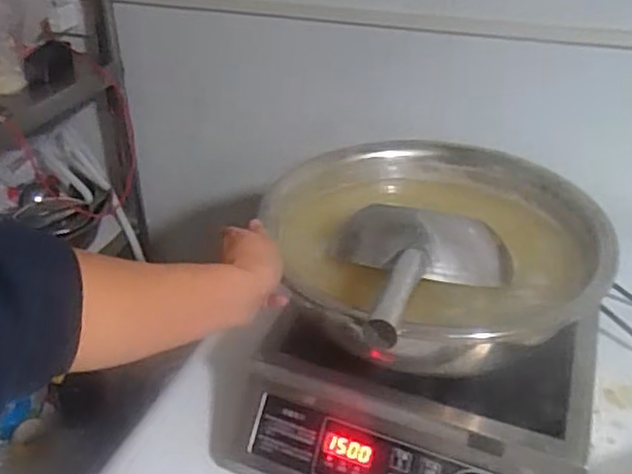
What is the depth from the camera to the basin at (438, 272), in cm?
79.2
